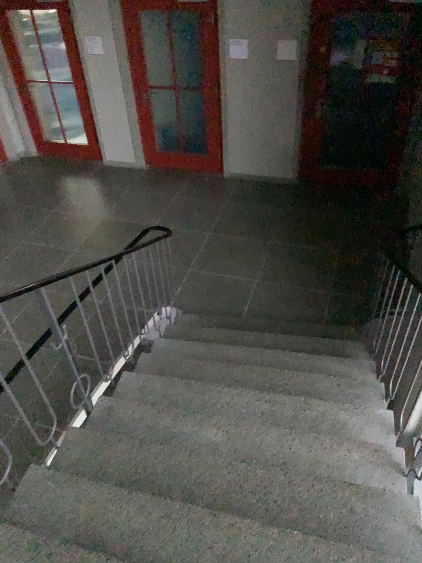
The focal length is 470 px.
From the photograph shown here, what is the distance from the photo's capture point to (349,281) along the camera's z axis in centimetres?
466

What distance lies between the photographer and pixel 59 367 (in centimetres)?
294

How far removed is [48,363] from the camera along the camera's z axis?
10.0 ft

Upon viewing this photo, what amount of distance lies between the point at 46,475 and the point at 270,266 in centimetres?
342

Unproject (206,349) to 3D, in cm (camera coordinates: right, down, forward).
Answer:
(-3, 55, 348)

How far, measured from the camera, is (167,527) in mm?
1759

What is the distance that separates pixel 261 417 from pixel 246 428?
15cm

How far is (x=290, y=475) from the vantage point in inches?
83.0

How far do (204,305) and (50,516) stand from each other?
273 cm

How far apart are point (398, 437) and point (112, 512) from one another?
1488 millimetres

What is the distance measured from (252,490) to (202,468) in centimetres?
25

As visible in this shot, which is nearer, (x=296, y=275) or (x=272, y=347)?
(x=272, y=347)

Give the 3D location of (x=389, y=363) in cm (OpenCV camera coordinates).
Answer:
(118, 58, 308)

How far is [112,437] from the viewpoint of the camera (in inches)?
90.0

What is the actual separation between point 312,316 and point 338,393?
1.41 metres

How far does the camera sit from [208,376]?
9.96 ft

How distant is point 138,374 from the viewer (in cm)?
301

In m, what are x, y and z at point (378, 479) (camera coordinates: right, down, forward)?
(0.76, 0.92, 2.10)

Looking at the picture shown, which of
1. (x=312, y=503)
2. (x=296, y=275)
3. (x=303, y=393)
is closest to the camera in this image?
(x=312, y=503)

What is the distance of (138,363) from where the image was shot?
3180 millimetres

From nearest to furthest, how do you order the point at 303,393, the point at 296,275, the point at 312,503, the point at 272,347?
1. the point at 312,503
2. the point at 303,393
3. the point at 272,347
4. the point at 296,275
